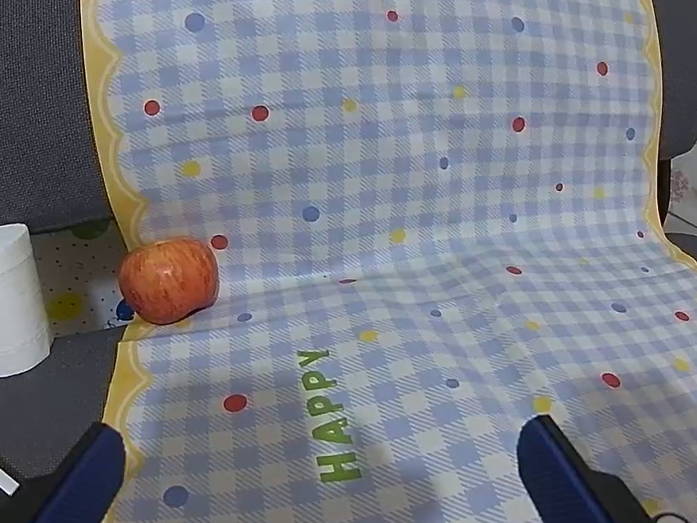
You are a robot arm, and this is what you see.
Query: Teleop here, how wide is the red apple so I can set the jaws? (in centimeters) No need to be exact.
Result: ~8 centimeters
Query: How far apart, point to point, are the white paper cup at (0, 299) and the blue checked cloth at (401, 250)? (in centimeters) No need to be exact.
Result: ~36 centimeters
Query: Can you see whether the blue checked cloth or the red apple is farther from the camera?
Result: the blue checked cloth
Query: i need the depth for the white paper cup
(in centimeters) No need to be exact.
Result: ~31 centimeters
